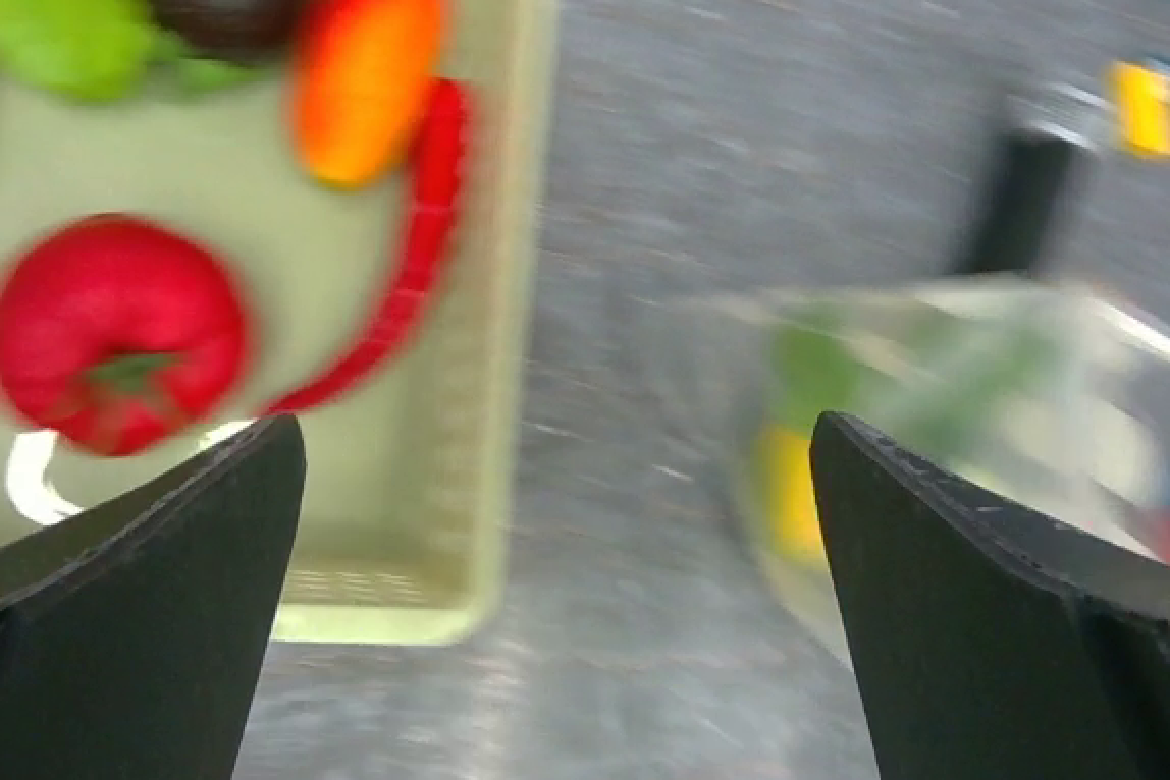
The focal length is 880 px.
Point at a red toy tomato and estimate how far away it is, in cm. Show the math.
Location: (119, 314)
Endpoints: (3, 392), (227, 272)
Span in the image = sqrt((227 - 3)**2 + (392 - 272)**2) = 254 px
Physical span ~ 7.9 cm
Depth = focal length * physical span / span in the image = 880 * 7.9 / 254 = 27.4 cm
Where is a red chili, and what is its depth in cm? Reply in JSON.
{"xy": [443, 133], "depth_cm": 35.0}
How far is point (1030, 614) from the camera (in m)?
0.08
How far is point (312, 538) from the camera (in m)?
0.34
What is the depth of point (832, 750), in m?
0.40
